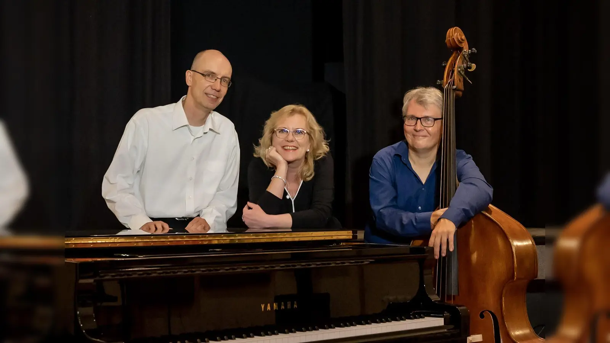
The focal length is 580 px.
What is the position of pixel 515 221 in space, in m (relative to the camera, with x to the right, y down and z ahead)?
(0.83, 0.20, 2.29)

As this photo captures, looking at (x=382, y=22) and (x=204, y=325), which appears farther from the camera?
(x=382, y=22)

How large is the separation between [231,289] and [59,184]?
103 centimetres

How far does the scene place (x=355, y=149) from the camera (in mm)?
3270

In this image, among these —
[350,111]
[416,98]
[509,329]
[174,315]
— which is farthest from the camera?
[350,111]

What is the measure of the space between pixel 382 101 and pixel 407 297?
1.68 m

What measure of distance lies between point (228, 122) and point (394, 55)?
1.14 metres

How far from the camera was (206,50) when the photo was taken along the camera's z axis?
2918 millimetres

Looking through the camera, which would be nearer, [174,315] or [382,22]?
[174,315]

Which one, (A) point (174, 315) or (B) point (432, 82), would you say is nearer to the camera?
(A) point (174, 315)

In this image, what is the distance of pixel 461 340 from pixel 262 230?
2.51 ft

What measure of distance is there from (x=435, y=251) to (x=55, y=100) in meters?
1.74

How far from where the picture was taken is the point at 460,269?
2.27 meters

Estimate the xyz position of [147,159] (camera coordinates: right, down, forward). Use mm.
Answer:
(-771, -59, 2836)

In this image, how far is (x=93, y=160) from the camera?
2.63 m

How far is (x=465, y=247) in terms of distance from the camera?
7.47 feet

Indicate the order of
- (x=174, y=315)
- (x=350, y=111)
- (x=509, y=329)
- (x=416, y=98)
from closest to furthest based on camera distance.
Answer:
(x=174, y=315), (x=509, y=329), (x=416, y=98), (x=350, y=111)

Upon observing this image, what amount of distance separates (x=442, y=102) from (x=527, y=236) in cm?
68

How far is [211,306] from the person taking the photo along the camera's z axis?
1.55 metres

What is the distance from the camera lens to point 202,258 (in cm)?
159

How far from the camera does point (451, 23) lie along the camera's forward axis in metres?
3.67

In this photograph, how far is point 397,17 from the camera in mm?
3496

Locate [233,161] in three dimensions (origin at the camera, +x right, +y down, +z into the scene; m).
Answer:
(-0.37, -0.05, 2.99)
